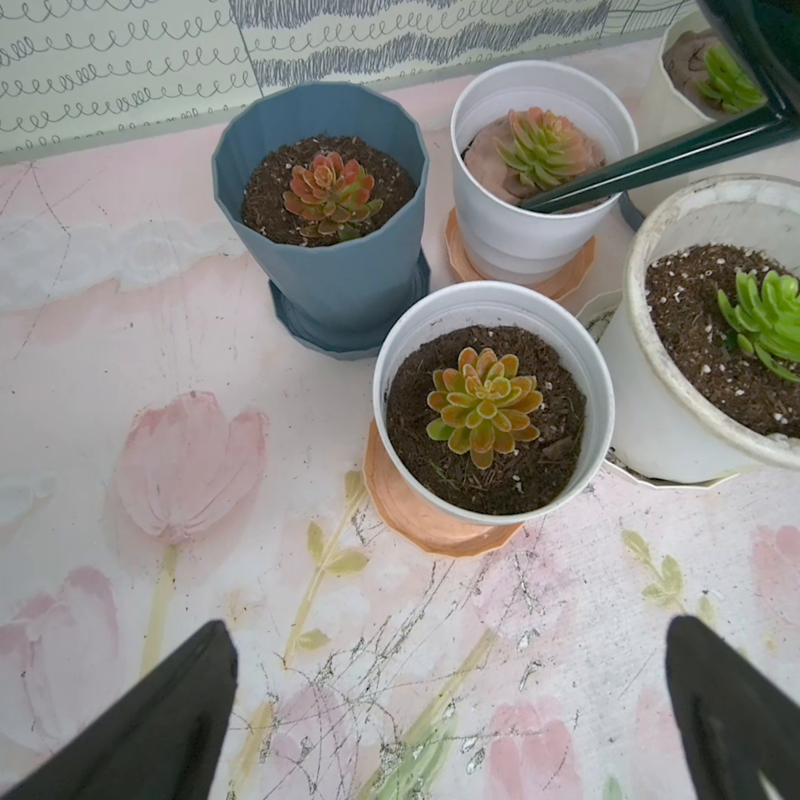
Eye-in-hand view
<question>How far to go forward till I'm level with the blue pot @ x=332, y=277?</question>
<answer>22.0 cm.</answer>
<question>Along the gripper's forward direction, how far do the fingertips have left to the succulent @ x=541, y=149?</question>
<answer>28.1 cm.</answer>
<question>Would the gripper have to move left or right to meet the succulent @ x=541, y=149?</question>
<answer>Right.</answer>
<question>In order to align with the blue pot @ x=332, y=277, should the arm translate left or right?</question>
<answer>Left.</answer>
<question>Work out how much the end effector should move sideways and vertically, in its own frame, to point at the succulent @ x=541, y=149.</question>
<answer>Right 6.2 cm / up 8.7 cm.</answer>
